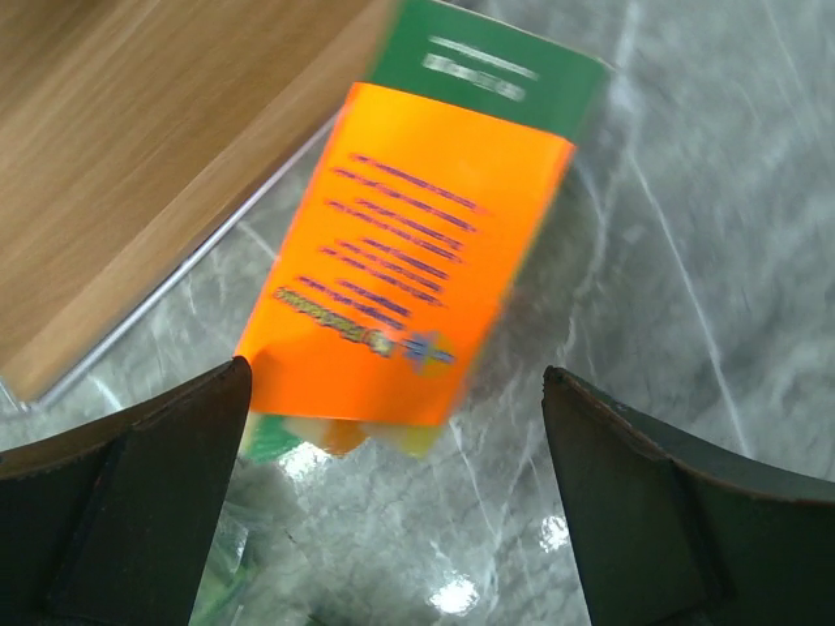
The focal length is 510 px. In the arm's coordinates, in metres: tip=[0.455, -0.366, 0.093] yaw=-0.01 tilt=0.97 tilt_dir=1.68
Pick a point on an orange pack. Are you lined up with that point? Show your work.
Orange pack: at (441, 166)
Spot straight below the gripper: (395, 376)
Offset right in the picture ≈ 0.014 m
Offset up in the picture ≈ 0.060 m
Picture right, in the arm's axes = (cos(yaw), sin(yaw)) = (cos(-0.01), sin(-0.01)) = (1.000, -0.010)
Picture up, in the arm's axes = (-sin(yaw), cos(yaw)) = (0.010, 1.000)
Move = offset right * picture right + offset up * picture up = 0.014 * (1.000, -0.010) + 0.060 * (0.010, 1.000) = (0.015, 0.060) m
Target = tip + move = (0.455, -0.366) + (0.015, 0.060) = (0.470, -0.306) m
Length of the move = sqrt(0.015^2 + 0.060^2) = 0.062 m
Lined up (within 0.02 m)? 0.062 >= 0.02, so no
